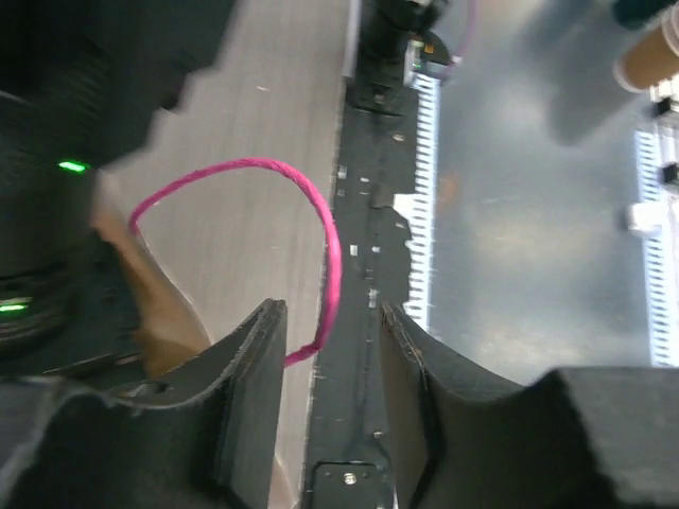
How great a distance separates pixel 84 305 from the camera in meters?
0.176

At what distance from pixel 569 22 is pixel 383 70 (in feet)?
1.157

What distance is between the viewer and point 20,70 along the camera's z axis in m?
0.074

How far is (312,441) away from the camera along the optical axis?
432mm

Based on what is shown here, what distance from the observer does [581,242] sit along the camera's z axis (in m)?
0.572

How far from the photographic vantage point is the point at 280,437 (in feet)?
1.396

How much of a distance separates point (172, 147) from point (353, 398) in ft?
1.108

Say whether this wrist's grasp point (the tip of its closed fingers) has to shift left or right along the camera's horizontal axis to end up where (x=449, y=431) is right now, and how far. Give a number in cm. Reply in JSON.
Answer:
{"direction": "right", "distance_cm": 1.8}

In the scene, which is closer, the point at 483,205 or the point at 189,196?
the point at 189,196

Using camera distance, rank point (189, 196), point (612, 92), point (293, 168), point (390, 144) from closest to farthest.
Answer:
point (189, 196) → point (293, 168) → point (390, 144) → point (612, 92)

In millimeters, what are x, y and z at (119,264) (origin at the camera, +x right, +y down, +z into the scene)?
(-108, 4, 202)

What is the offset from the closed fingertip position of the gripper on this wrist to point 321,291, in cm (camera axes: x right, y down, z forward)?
(-1.7, 2.0, 31.9)

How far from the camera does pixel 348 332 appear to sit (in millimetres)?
464

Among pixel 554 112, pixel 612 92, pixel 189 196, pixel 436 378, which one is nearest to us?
pixel 436 378

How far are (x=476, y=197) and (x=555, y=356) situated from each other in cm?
22.6

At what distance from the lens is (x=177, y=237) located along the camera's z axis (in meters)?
0.438

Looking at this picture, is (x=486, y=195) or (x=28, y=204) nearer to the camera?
(x=28, y=204)

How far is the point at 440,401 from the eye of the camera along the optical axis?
6.5cm

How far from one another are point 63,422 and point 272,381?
84 millimetres

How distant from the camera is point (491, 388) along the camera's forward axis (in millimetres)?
71

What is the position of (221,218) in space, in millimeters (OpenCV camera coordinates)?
(-130, -41, 453)

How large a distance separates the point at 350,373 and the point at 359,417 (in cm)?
4.7

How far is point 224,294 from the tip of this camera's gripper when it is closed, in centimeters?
31.4

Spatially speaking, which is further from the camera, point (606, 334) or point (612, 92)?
point (612, 92)

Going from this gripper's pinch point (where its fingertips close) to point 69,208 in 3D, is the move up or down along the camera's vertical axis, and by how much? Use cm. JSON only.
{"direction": "up", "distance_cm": 3.1}

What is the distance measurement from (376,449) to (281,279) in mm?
209

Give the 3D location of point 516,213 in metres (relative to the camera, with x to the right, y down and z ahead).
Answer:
(0.234, -0.058, 0.554)
